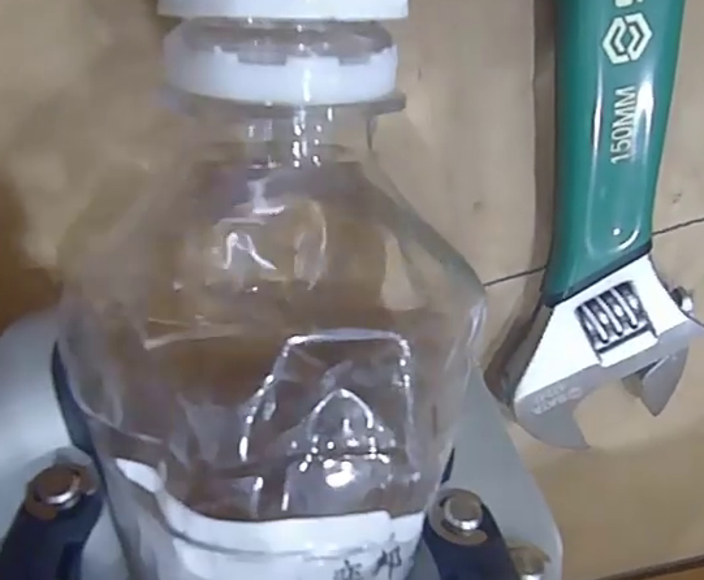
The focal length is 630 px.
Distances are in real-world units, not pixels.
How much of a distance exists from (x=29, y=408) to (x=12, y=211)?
4.6 centimetres

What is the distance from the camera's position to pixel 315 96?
7.4cm

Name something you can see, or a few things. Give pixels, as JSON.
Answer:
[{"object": "clear bottle", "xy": [270, 299]}]

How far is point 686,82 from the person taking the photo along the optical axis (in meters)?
0.121

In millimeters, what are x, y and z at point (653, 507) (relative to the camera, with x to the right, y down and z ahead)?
(83, 60, 173)

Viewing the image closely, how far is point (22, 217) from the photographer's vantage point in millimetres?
118

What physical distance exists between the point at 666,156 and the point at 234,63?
9.1cm

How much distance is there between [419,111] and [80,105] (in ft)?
0.199

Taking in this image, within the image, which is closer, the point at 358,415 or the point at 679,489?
the point at 358,415

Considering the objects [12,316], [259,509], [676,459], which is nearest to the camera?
[259,509]

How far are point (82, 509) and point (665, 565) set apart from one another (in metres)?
0.175

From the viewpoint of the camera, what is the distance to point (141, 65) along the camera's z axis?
0.354 feet

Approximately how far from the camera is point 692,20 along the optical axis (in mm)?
116

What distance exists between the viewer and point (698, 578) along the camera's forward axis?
7.13 inches

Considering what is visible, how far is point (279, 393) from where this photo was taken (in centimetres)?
6.9

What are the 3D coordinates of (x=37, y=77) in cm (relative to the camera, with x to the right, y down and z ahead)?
(-5.5, -3.8, 10.6)

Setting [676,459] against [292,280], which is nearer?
[292,280]

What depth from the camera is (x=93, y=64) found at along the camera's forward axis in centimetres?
10.7
